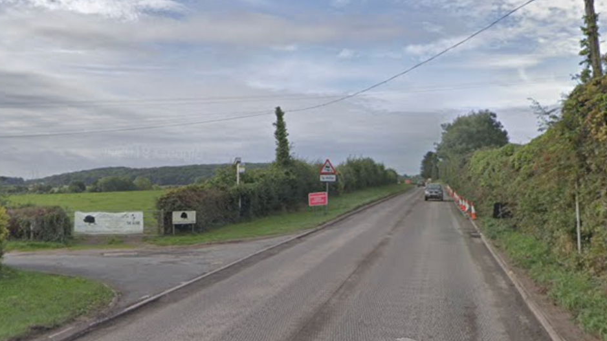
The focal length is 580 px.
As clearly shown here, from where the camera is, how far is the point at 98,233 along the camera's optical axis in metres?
23.3

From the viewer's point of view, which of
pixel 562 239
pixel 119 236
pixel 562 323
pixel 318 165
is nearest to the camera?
pixel 562 323

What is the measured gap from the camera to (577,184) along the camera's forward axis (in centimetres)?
1111

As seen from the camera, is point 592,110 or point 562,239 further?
point 562,239

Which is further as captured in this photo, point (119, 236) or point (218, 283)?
point (119, 236)

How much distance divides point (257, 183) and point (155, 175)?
53633 millimetres

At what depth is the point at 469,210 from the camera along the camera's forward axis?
1211 inches

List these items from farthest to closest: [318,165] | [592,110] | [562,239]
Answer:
[318,165] > [562,239] > [592,110]

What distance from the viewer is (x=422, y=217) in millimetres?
30151

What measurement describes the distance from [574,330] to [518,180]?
37.2ft

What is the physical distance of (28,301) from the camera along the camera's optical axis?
9.48 m

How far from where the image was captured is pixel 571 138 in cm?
1101

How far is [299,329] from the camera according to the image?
740cm

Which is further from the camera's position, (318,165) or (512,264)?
(318,165)

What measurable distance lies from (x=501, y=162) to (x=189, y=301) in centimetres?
1729

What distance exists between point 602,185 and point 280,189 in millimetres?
25273

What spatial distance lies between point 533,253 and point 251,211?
18.4 metres

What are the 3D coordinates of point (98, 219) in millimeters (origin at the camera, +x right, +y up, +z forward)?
(-7737, -1942, 23398)

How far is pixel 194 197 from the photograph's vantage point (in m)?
23.9

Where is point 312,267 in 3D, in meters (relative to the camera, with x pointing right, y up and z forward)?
(0.23, -2.22, 13.15)

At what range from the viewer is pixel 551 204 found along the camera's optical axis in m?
13.2

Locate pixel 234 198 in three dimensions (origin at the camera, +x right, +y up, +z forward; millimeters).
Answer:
(-3110, -1368, 27829)

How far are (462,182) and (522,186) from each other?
91.0 ft
